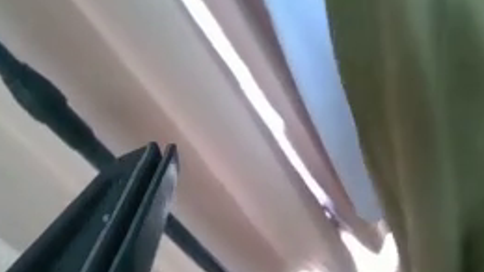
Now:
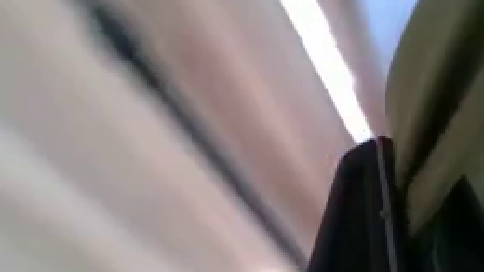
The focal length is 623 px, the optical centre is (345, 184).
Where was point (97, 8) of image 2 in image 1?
[17, 68]
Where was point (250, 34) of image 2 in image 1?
[180, 82]
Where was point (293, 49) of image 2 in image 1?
[224, 93]
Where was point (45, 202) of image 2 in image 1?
out of view
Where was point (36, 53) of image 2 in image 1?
out of view
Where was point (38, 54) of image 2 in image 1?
out of view
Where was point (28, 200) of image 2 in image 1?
out of view
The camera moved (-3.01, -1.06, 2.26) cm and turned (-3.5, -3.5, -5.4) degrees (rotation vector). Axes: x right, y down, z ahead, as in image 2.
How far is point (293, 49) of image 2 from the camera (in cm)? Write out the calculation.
Same point in image 1: (224, 93)
Lens distortion: small
Corrected for the turn = (224, 93) rotated by (3.5, 3.5, 5.4) degrees = (273, 46)
Disparity in x = 273 − 293 = -20 px
Pixels from centre = 273 − 345 = -72 px
Depth = (focal length × move right − pixels from centre × move ahead) ÷ disparity = (623 × (-3.01) − (-72) × 2.26) ÷ (-20) = (-1875.23 − (-162.72)) ÷ (-20) = -1712.51 ÷ (-20) = 85.6 cm
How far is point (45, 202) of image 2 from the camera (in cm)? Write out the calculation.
Same point in image 1: out of view, so can't triangulate
Depth ≈ 93.7 cm
